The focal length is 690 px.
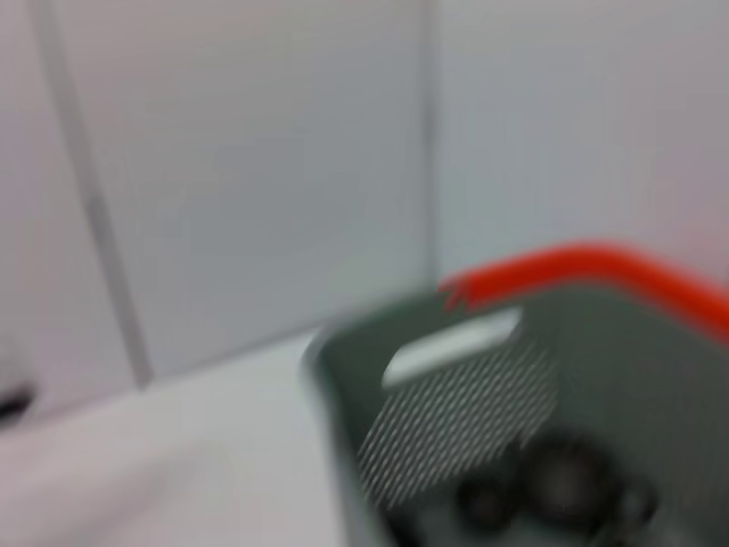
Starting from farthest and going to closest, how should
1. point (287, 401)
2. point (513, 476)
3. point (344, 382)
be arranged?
point (287, 401) → point (513, 476) → point (344, 382)

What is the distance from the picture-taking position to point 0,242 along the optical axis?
2.188ft

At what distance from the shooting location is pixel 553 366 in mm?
568

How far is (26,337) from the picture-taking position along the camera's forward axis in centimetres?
71.5

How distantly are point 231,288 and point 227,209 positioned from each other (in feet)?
0.314

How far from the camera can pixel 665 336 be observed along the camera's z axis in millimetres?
506

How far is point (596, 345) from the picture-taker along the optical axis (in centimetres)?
55.6

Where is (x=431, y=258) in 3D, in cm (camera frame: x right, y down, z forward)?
(7.5, -2.3, 87.0)

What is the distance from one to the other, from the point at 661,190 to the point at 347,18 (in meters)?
0.350

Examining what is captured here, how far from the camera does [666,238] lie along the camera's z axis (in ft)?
1.763

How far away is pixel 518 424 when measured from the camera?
23.00 inches

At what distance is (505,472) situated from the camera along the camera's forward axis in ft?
1.882

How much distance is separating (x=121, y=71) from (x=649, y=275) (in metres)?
0.489

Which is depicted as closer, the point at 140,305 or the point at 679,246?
the point at 679,246

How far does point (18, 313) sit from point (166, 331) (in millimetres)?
146

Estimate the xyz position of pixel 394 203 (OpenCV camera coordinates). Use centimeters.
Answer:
(2.7, -8.6, 81.0)

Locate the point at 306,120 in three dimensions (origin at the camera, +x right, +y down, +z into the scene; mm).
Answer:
(-68, -164, 723)

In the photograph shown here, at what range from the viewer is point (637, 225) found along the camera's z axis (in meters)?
0.561

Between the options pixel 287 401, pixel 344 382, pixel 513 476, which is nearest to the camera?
pixel 344 382

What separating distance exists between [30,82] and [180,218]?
184 mm

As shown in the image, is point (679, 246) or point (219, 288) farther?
point (219, 288)

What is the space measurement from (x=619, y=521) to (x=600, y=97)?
33.1 cm
